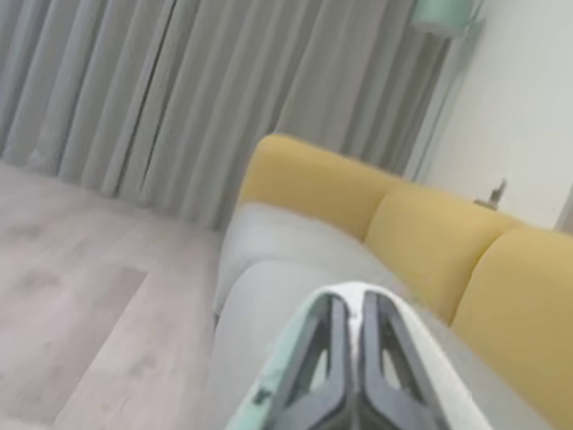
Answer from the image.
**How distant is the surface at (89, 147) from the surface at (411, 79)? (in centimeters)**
192.8

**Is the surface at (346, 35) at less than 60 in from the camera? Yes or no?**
No.

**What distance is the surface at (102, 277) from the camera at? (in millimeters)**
2131

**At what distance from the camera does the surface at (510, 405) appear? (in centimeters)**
97.3

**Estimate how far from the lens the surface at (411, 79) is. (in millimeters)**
3730

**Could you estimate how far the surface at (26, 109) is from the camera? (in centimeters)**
354.4

